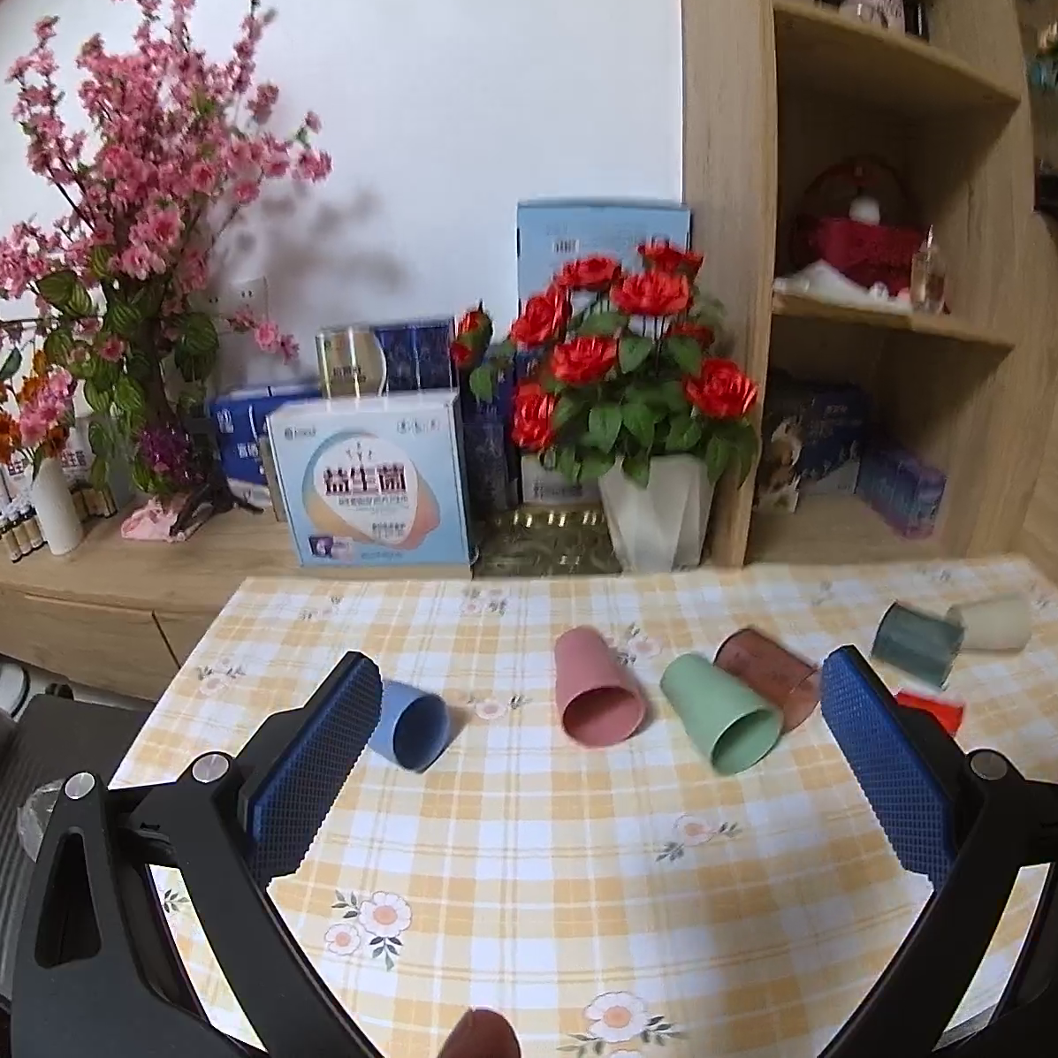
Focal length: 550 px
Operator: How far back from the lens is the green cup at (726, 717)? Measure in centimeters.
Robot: 38.8 cm
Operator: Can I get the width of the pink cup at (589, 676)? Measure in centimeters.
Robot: 6.7 cm
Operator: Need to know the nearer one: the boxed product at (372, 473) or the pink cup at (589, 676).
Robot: the pink cup
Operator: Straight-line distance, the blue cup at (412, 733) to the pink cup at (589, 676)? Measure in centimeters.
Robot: 16.4 cm
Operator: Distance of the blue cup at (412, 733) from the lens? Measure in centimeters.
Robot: 42.1 cm
